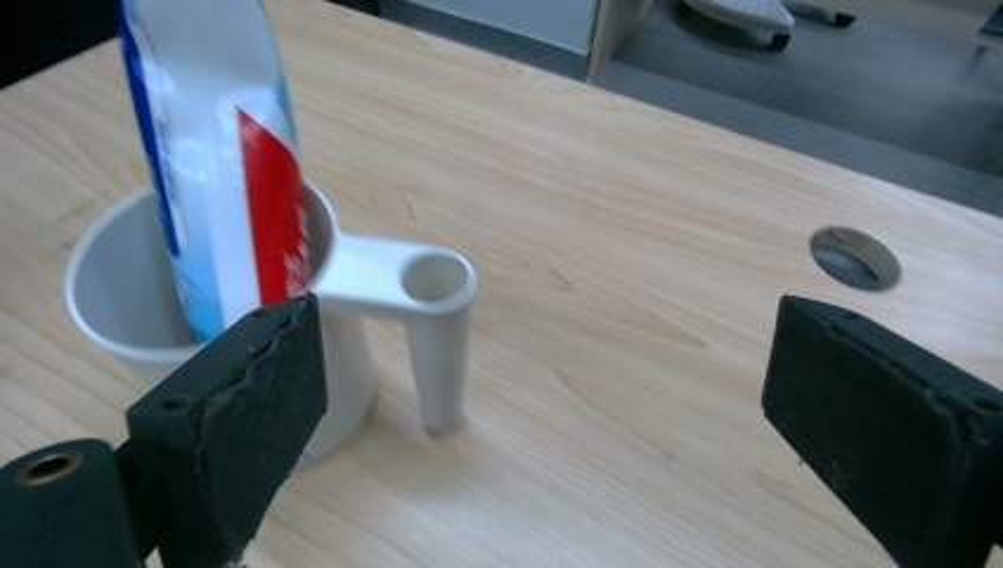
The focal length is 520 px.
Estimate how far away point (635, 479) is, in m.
0.214
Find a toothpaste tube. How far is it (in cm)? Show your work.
Pixel: (204, 65)
Endpoints: (152, 173), (295, 140)
Size in pixels = √((295 − 152)² + (173 − 140)²) = 147 px
Physical size ≈ 3.9 cm
Distance = focal length × physical size ÷ size in pixels = 520 × 3.9 ÷ 147 = 13.8 cm
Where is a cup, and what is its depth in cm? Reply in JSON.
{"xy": [405, 280], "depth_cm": 14.7}
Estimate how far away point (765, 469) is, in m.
0.218
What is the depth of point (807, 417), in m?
0.085
